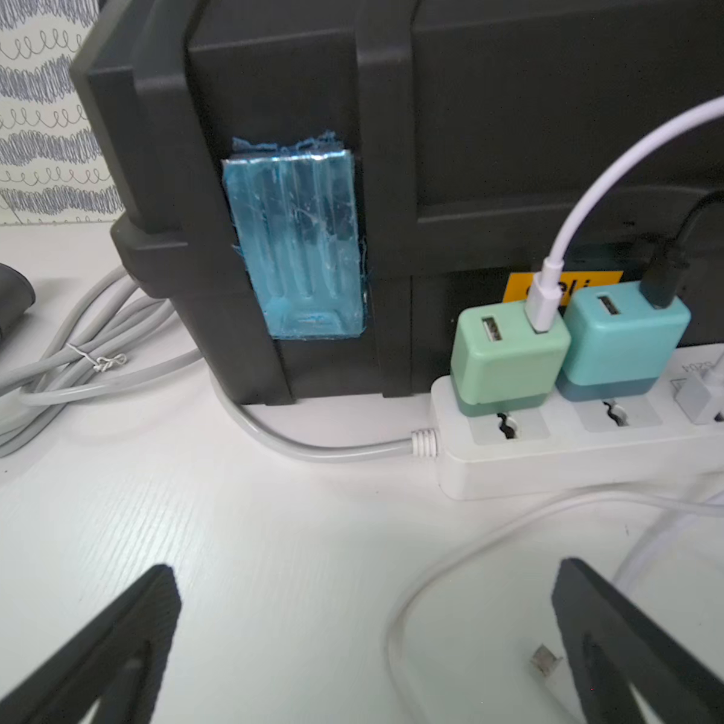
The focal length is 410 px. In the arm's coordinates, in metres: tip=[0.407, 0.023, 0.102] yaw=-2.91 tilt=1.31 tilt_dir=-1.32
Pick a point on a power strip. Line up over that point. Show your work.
Power strip: at (558, 446)
Spot straight below the gripper: (382, 684)
Offset right in the image ~ 0.083 m
Offset up in the image ~ 0.074 m
Image right, in the arm's axes = (cos(yaw), sin(yaw)) = (cos(-2.91), sin(-2.91)) = (-0.973, -0.230)
Image up, in the arm's axes = (-sin(yaw), cos(yaw)) = (0.230, -0.973)
Move = offset right * image right + offset up * image up = 0.083 * (-0.973, -0.230) + 0.074 * (0.230, -0.973) = (-0.064, -0.091) m
Goal = tip + move = (0.407, 0.023) + (-0.064, -0.091) = (0.343, -0.068) m
Length of the move = sqrt((-0.064)**2 + (-0.091)**2) = 0.111 m
Already lined up (within 0.02 m)? 0.111 >= 0.02, so no
